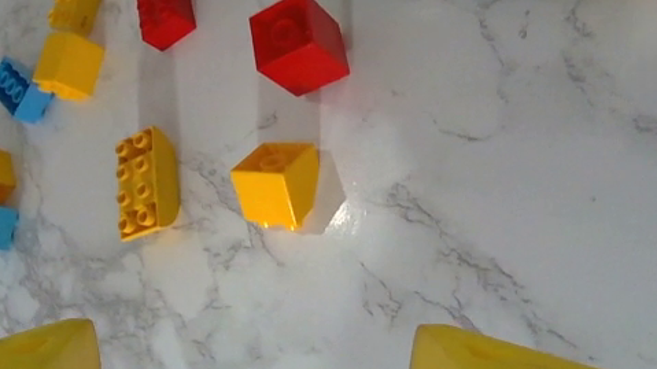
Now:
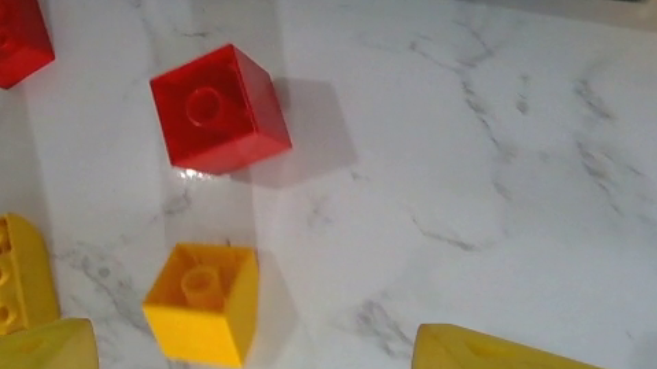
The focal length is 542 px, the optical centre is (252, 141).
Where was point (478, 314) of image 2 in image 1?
[476, 189]
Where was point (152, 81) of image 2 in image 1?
[251, 18]
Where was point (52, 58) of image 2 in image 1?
[194, 27]
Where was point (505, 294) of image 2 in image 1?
[499, 172]
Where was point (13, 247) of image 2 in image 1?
[153, 148]
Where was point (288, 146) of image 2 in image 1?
[347, 72]
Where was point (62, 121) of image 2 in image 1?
[196, 70]
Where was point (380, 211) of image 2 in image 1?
[410, 117]
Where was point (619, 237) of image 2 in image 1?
[591, 125]
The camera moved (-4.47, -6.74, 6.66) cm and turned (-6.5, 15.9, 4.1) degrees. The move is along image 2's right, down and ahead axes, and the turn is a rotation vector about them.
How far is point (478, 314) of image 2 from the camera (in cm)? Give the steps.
Match in image 1: (476, 189)
Lens distortion: small
Without the rotation = (476, 189) rotated by (6.5, -15.9, -4.1) degrees = (314, 116)
Parallax in y = 116 - 314 = -198 px
Pixels from centre = 116 - 141 = -25 px
Depth = (focal length * move down - pixels from centre * move ahead) / parallax = (542 * (-6.74) - (-25) * 6.66) / (-198) = (-3653.08 - (-166.5)) / (-198) = -3486.58 / (-198) = 17.6 cm
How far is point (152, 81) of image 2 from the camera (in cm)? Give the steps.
Match in image 1: (251, 18)
Lens distortion: small
Without the rotation = (251, 18) rotated by (6.5, -15.9, -4.1) degrees = (82, -50)
Parallax in y = -50 - 81 = -131 px
Pixels from centre = -50 - 141 = -191 px
Depth = (focal length * move down - pixels from centre * move ahead) / parallax = (542 * (-6.74) - (-191) * 6.66) / (-131) = (-3653.08 - (-1272.06)) / (-131) = -2381.02 / (-131) = 18.2 cm
